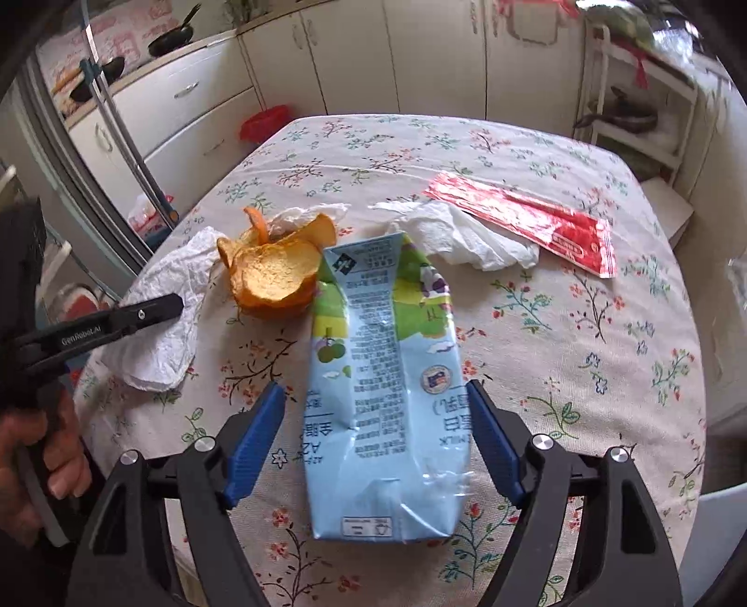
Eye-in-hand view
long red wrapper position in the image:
[528, 220]
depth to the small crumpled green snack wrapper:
Not found
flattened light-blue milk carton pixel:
[383, 374]
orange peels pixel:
[276, 276]
